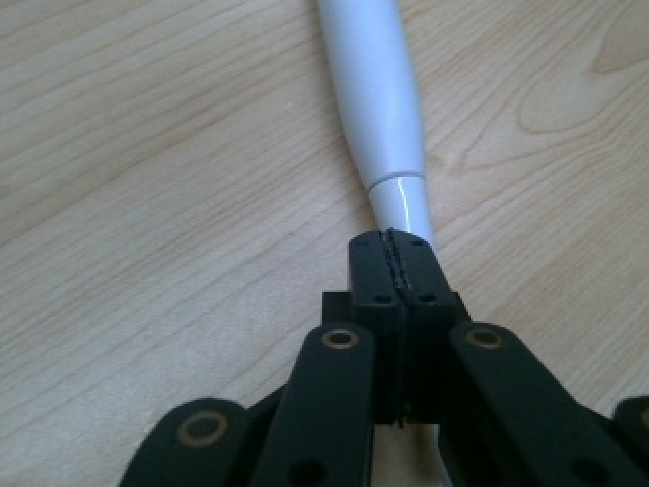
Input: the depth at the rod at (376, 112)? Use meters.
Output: Somewhere near 0.126 meters.
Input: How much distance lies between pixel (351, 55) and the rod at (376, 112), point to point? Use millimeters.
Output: 21 millimeters
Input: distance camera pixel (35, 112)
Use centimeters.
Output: About 13.4 centimeters from the camera.
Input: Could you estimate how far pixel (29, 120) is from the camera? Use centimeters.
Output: It's about 13.3 centimeters away.
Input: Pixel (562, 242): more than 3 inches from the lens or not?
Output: Yes.
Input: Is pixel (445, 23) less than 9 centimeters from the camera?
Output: No.
